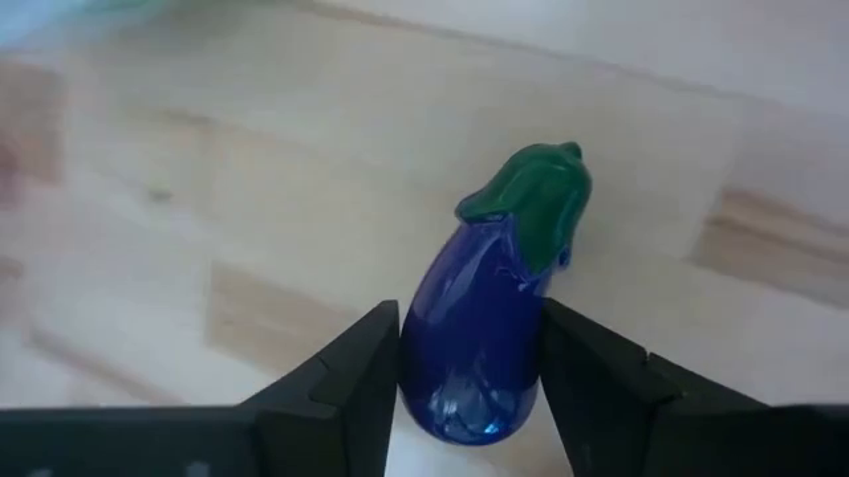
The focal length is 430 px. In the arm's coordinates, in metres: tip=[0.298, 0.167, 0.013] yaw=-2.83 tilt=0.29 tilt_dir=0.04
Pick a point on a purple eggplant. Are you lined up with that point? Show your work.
Purple eggplant: pixel (484, 312)
Going straight down, the gripper lands at: (467, 315)
Offset right in the picture ≈ 0.007 m
Offset up in the picture ≈ 0.009 m
Picture right, in the arm's axes = (cos(yaw), sin(yaw)) = (cos(-2.83), sin(-2.83)) = (-0.952, -0.307)
Picture up, in the arm's axes = (-sin(yaw), cos(yaw)) = (0.307, -0.952)
Move = offset right · picture right + offset up · picture up = 0.007 · (-0.952, -0.307) + 0.009 · (0.307, -0.952) = (-0.004, -0.011) m
New position = tip + move = (0.298, 0.167) + (-0.004, -0.011) = (0.294, 0.156) m
Length of the move = √((-0.004)² + (-0.011)²) = 0.012 m
Lined up (within 0.02 m)? 0.012 < 0.02, so yes
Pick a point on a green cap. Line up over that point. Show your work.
Green cap: pixel (532, 199)
Going straight down, the gripper lands at: (467, 315)
Offset right in the picture ≈ 0.015 m
Offset up in the picture ≈ 0.033 m
Picture right, in the arm's axes = (cos(yaw), sin(yaw)) = (cos(-2.83), sin(-2.83)) = (-0.952, -0.307)
Picture up, in the arm's axes = (-sin(yaw), cos(yaw)) = (0.307, -0.952)
Move = offset right · picture right + offset up · picture up = 0.015 · (-0.952, -0.307) + 0.033 · (0.307, -0.952) = (-0.004, -0.036) m
New position = tip + move = (0.298, 0.167) + (-0.004, -0.036) = (0.294, 0.131) m
Length of the move = √((-0.004)² + (-0.036)²) = 0.036 m
Already lined up (within 0.02 m)? 0.036 ≥ 0.02, so no
